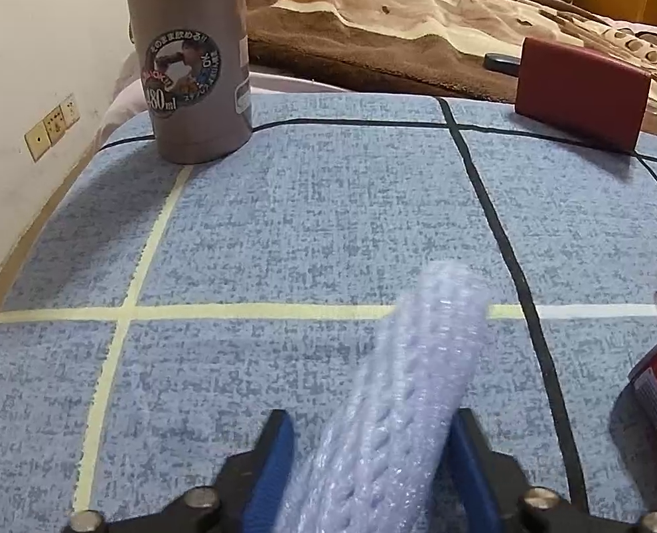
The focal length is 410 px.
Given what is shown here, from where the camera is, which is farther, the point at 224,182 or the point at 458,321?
the point at 224,182

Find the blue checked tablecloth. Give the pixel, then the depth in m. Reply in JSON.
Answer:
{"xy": [309, 216], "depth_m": 0.191}

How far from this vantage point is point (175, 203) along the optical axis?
20.4cm

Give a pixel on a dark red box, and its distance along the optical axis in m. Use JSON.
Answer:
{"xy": [581, 93], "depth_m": 0.232}

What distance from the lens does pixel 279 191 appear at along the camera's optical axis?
20.6 cm

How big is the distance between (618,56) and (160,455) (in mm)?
1070

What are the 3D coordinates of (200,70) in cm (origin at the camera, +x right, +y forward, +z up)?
(-6.9, 19.2, 10.5)

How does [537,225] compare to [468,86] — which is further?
[468,86]

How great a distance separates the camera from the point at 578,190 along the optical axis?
0.685ft

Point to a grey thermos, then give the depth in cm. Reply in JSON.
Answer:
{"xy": [190, 10], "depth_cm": 16.8}

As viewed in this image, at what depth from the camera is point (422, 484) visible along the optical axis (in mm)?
85

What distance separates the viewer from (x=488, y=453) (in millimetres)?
85

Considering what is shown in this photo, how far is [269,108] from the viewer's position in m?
0.28

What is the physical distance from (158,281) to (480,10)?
87.8 centimetres

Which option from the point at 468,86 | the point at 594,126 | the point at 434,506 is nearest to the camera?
the point at 434,506

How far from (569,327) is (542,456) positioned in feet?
0.19

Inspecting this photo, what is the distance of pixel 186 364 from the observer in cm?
13.8

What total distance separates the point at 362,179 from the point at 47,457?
7.56 inches

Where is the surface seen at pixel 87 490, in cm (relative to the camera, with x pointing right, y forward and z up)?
(-8.3, 10.4, -7.0)

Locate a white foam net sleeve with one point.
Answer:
[389, 441]

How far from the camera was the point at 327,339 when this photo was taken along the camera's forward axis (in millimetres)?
144
